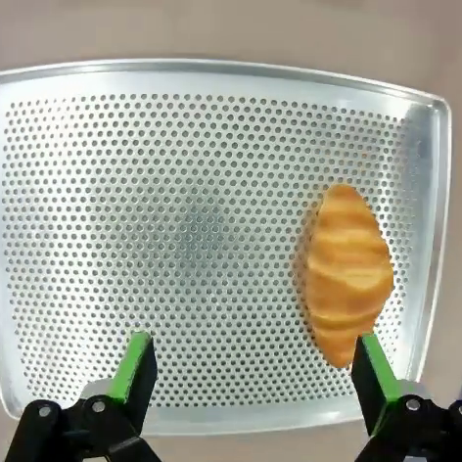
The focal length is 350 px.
[request] Left or right: which direction should I push the perforated metal tray at <147, 191> to close its gap with the photo's centre line?
a) left
b) right
[reply] b
[request] A hand reaching in from which edge of the photo is less likely to knock the perforated metal tray at <147, 191>, right or left?
a) left
b) right
[reply] b
